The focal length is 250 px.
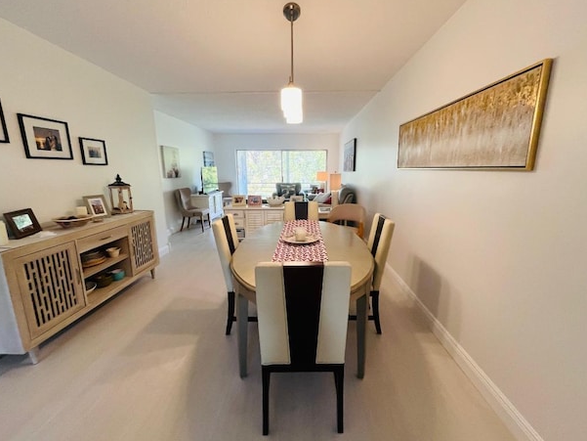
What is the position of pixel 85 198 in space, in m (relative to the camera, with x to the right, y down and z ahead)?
(-2.06, -0.21, 2.56)

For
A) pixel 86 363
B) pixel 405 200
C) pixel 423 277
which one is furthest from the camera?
pixel 405 200

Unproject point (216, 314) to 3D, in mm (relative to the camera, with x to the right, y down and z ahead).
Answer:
(-712, 870, 2363)

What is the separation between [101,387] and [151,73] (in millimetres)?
3016

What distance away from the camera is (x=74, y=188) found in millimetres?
2552

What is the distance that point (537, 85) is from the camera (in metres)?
1.11

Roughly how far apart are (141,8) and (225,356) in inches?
96.7

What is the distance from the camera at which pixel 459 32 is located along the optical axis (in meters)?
1.70

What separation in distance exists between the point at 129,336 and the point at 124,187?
165cm

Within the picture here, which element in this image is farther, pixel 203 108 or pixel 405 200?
pixel 203 108

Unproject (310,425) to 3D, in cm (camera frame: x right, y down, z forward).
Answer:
(9, 108, 132)

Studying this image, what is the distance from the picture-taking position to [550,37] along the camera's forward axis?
1.08 metres

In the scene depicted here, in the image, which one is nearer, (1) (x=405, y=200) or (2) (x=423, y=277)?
(2) (x=423, y=277)

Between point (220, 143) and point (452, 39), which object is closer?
point (452, 39)

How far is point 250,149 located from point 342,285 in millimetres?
7781

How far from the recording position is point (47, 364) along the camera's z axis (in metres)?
1.78

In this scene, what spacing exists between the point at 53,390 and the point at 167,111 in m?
4.71

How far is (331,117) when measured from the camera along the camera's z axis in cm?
558

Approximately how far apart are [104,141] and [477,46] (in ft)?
11.5

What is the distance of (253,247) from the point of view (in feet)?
6.51

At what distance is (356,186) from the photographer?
5.23 meters

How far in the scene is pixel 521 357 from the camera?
4.05ft

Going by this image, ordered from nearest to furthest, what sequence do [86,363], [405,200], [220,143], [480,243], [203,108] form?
1. [480,243]
2. [86,363]
3. [405,200]
4. [203,108]
5. [220,143]
